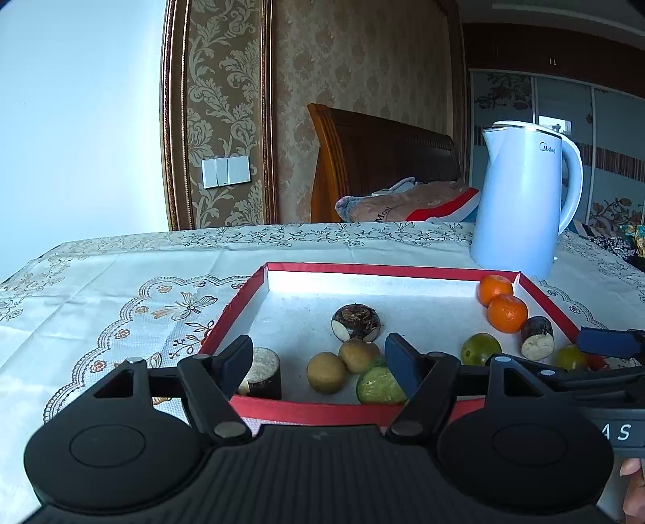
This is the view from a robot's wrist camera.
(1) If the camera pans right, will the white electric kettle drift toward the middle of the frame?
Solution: yes
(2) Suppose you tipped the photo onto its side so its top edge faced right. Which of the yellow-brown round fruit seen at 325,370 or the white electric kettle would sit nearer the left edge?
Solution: the yellow-brown round fruit
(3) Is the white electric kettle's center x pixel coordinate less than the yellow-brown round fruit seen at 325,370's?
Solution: no
